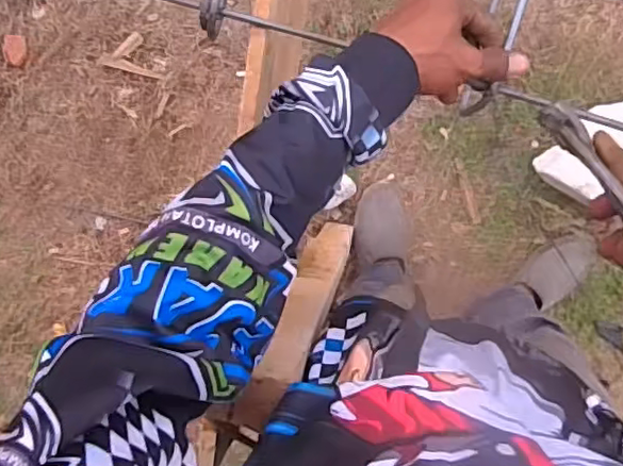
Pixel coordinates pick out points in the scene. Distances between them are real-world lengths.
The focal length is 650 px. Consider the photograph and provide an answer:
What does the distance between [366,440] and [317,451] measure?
0.03 metres

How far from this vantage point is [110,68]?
128.4cm

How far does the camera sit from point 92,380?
0.28 metres

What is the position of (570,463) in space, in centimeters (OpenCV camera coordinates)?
(14.1, 12.3, 37.0)

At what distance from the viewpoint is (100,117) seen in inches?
51.70

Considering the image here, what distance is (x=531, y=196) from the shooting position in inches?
50.59

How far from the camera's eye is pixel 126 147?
4.329 feet

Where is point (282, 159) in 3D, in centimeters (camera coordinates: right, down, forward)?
(-1.7, -4.5, 37.4)

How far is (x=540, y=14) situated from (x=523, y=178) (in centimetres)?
32.2

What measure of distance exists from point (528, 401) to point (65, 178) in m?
1.13

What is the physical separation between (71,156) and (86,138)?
0.05 m

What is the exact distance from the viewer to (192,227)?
1.145 ft

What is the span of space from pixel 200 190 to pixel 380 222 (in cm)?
91.8

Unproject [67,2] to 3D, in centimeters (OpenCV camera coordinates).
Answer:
(-49.9, -47.5, 126.5)

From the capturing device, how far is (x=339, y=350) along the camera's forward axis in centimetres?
52.5

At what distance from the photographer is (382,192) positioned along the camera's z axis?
4.167 feet

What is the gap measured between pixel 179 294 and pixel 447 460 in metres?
0.16

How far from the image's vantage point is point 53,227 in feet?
4.48
